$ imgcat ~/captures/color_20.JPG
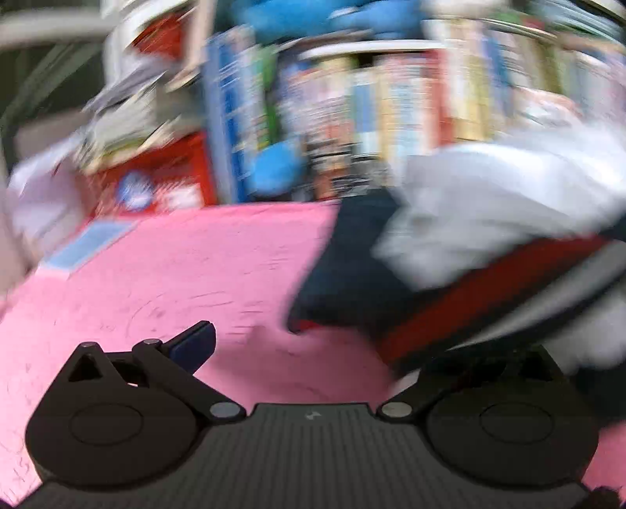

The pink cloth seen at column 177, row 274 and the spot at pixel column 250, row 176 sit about 0.209 meters from each other.
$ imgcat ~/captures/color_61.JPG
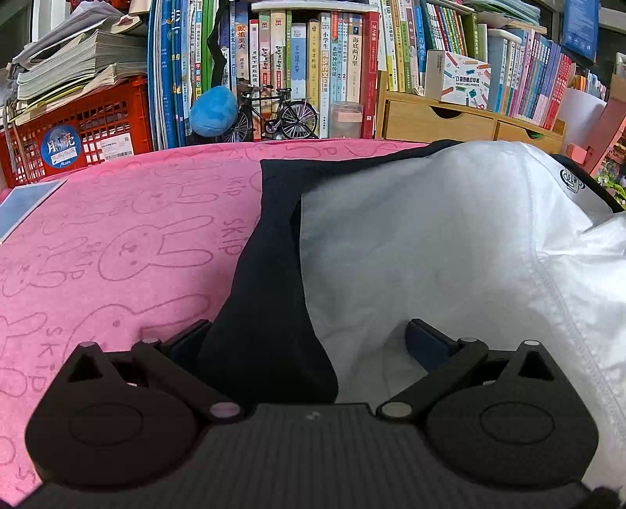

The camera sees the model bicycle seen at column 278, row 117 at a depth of 0.434 meters.
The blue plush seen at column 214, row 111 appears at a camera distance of 0.353 meters.
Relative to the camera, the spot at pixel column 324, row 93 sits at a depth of 0.431 meters.
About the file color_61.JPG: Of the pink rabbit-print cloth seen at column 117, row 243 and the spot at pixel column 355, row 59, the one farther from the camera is the spot at pixel column 355, row 59.
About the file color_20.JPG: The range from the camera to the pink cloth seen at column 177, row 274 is 0.293 meters.
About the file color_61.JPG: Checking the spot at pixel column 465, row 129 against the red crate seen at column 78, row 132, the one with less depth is the red crate seen at column 78, row 132.
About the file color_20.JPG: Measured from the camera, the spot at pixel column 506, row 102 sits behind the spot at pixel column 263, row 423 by 0.293 meters.
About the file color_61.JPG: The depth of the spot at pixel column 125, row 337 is 0.144 meters.
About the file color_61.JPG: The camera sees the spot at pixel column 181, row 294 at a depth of 0.176 meters.
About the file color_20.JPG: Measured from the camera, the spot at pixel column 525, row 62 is 0.306 meters away.
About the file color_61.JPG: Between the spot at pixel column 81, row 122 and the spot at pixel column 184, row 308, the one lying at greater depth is the spot at pixel column 81, row 122.
